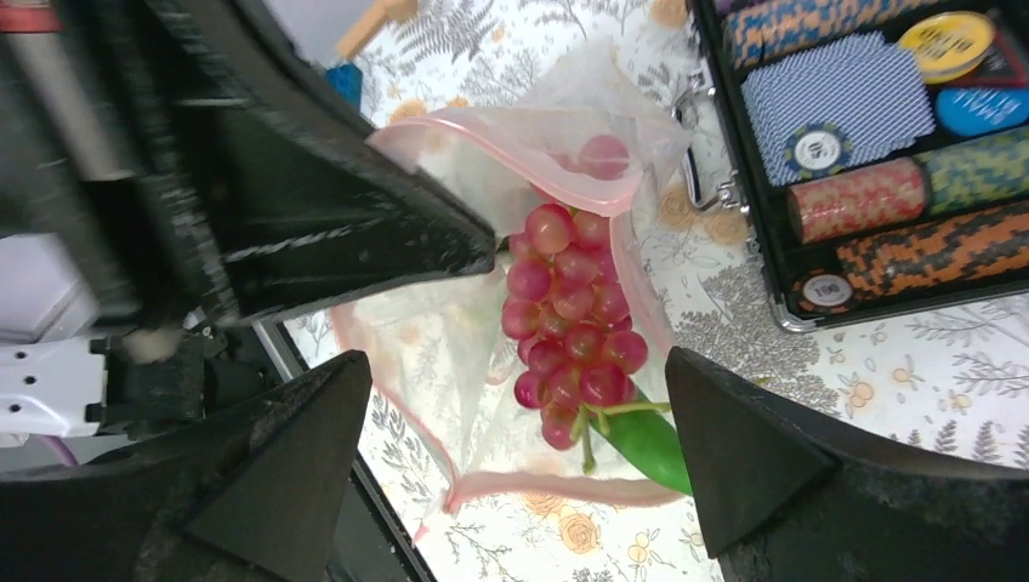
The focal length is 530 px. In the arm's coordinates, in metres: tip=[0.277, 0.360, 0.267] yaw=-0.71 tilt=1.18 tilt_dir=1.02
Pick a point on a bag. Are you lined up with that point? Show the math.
Bag: pixel (534, 152)
Spot straight below the gripper: (570, 382)
Error right in the image ≈ 0.009 m (as if seen from straight overhead; perspective puts the point's pixel left of the landing spot)
Error up in the image ≈ 0.060 m
Image right, in the arm's axes = (cos(yaw), sin(yaw)) = (cos(-0.71), sin(-0.71)) = (0.758, -0.652)
Image up, in the arm's axes = (-sin(yaw), cos(yaw)) = (0.652, 0.758)
Move = error right × image right + error up × image up = 0.009 × (0.758, -0.652) + 0.060 × (0.652, 0.758) = (0.046, 0.040) m
Goal = tip + move = (0.277, 0.360) + (0.046, 0.040) = (0.323, 0.400) m
Length of the move = √(0.046² + 0.040²) = 0.061 m
Lined up (within 0.02 m)? 0.061 ≥ 0.02, so no
